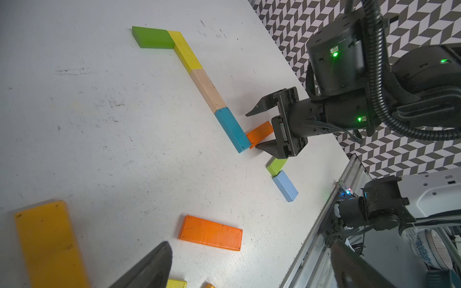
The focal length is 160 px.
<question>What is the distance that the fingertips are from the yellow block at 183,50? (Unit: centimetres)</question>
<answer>About 35.8 centimetres.</answer>
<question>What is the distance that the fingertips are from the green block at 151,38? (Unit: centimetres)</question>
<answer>About 35.7 centimetres.</answer>
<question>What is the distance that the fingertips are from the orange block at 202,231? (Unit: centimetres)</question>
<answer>About 14.7 centimetres.</answer>
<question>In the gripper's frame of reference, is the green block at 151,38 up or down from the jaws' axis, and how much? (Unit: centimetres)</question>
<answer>13.0 centimetres up.</answer>
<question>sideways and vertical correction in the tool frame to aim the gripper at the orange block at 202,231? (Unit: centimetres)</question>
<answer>5.6 centimetres left, then 10.2 centimetres down.</answer>
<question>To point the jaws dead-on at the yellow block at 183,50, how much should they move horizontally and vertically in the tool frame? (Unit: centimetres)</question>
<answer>12.1 centimetres left, then 11.5 centimetres up.</answer>
